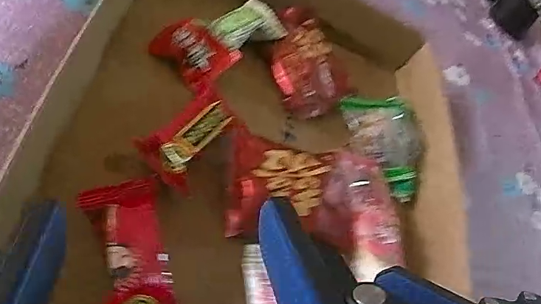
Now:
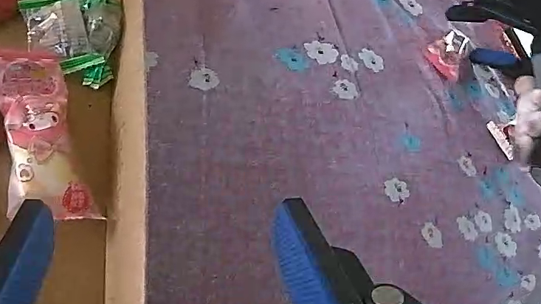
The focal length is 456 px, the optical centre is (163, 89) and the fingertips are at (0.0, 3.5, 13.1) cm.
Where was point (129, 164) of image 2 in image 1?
[445, 280]
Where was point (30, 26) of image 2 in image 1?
[355, 128]
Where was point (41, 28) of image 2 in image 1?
[368, 134]
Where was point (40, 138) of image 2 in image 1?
[392, 252]
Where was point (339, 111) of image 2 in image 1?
[537, 239]
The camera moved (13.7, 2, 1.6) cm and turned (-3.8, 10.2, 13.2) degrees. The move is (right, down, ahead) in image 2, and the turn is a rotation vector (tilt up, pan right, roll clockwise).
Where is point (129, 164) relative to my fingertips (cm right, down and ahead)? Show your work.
In image 1: (445, 280)
Lens distortion: too large to triangulate
Estimated depth: about 18.9 cm
Right of the camera = (x - centre x) * depth / focal length = (129 - 163) * 18.9 / 456 = -1.4 cm
Down from the camera = (y - centre y) * depth / focal length = (164 - 89) * 18.9 / 456 = 3.1 cm
Offset = (right, down, depth) - fingertips = (-1.4, 3.1, 18.9) - (0.0, 3.5, 13.1) = (-1.4, -0.4, 5.8) cm
If I closed now, would that point be between the fingertips? no
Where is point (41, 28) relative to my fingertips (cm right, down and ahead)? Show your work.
In image 1: (368, 134)
Lens distortion: too large to triangulate
Estimated depth: about 23.5 cm
Right of the camera: about -6.5 cm
Down from the camera: about -3.3 cm
Offset = (right, down, depth) - fingertips = (-6.5, -3.3, 23.5) - (0.0, 3.5, 13.1) = (-6.5, -6.8, 10.4) cm
If I closed now, would that point be between the fingertips? no
